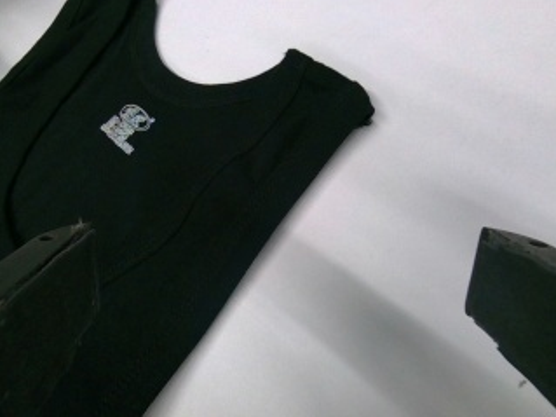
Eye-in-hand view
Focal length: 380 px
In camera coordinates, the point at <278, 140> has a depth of 6.9 inches.
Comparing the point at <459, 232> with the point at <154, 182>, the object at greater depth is the point at <154, 182>.
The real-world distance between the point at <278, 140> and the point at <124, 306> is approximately 3.9 inches.
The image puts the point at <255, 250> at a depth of 6.2 inches.
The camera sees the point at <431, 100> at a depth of 6.8 inches.
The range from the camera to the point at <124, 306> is 6.2 inches.
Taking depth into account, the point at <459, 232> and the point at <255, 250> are 3.1 inches apart.
